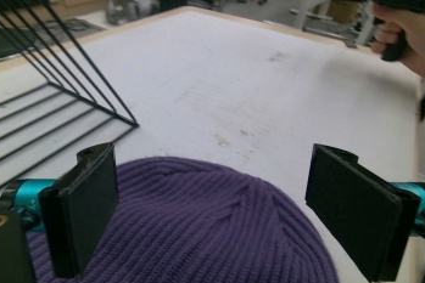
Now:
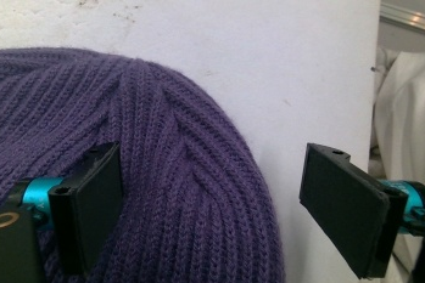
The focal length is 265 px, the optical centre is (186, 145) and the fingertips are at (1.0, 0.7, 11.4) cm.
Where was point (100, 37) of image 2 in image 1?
[229, 162]
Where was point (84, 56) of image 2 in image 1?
[229, 170]
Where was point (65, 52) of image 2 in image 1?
[218, 166]
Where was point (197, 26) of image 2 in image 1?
[286, 168]
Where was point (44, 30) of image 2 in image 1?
[198, 153]
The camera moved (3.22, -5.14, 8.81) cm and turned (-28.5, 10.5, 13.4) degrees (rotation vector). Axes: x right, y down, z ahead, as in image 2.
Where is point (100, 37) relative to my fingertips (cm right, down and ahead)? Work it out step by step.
In image 1: (229, 162)
Lens distortion: small
With the camera's turn undone = (229, 162) rotated by (28.5, -10.5, -13.4) degrees = (168, 18)
Parallax in x = 168 - 100 = 68 px
Pixels from centre = 168 - 186 = -18 px
Depth = (focal length * move right - pixels from centre * move ahead) / parallax = (265 * 3.22 - (-18) * 8.81) / 68 = (853.3 - (-158.58)) / 68 = 1011.88 / 68 = 14.9 cm
Right of the camera = (x - centre x) * depth / focal length = (100 - 186) * 14.9 / 265 = -4.8 cm
Down from the camera = (y - centre y) * depth / focal length = (37 - 145) * 14.9 / 265 = -6.1 cm
Offset = (right, down, depth) - fingertips = (-4.8, -6.1, 14.9) - (1.0, 0.7, 11.4) = (-5.8, -6.8, 3.5) cm
Between the fingers? no
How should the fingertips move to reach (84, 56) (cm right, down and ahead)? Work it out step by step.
In image 1: (229, 170)
Lens distortion: small
With the camera's turn undone = (229, 170) rotated by (28.5, -10.5, -13.4) degrees = (170, 27)
Parallax in x = 170 - 84 = 86 px
Pixels from centre = 170 - 186 = -16 px
Depth = (focal length * move right - pixels from centre * move ahead) / parallax = (265 * 3.22 - (-16) * 8.81) / 86 = (853.3 - (-140.96)) / 86 = 994.26 / 86 = 11.6 cm
Right of the camera = (x - centre x) * depth / focal length = (84 - 186) * 11.6 / 265 = -4.5 cm
Down from the camera = (y - centre y) * depth / focal length = (56 - 145) * 11.6 / 265 = -3.9 cm
Offset = (right, down, depth) - fingertips = (-4.5, -3.9, 11.6) - (1.0, 0.7, 11.4) = (-5.5, -4.6, 0.2) cm
Between the fingers? no
